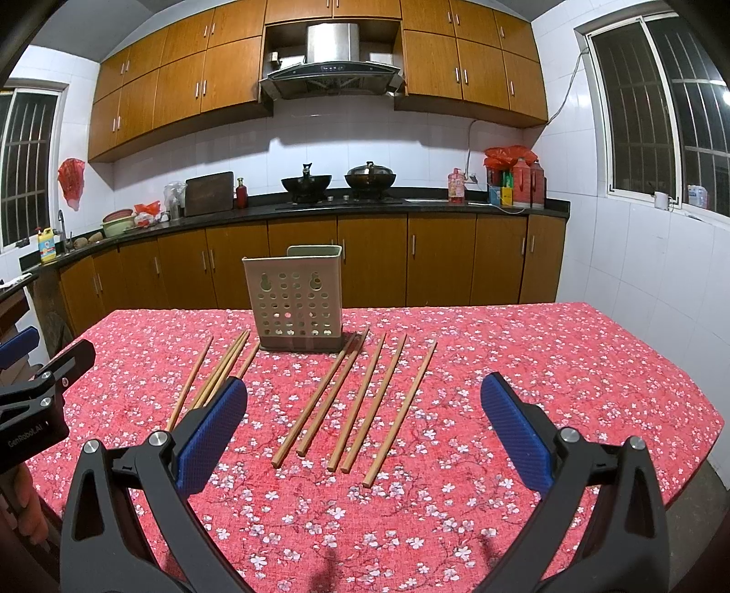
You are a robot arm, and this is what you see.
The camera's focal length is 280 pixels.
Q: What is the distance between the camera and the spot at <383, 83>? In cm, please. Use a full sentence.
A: In this image, the depth of the spot at <383, 83> is roughly 146 cm.
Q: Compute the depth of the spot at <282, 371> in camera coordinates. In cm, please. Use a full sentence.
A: Measured from the camera, the spot at <282, 371> is 36 cm away.
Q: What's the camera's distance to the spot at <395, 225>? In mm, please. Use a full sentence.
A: The distance from the camera to the spot at <395, 225> is 1487 mm.
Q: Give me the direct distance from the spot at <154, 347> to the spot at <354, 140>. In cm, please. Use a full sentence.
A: The straight-line distance between the spot at <154, 347> and the spot at <354, 140> is 188 cm.
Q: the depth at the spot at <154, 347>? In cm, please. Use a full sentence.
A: The estimated depth of the spot at <154, 347> from the camera is 39 cm.
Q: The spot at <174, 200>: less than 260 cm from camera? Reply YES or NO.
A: YES.
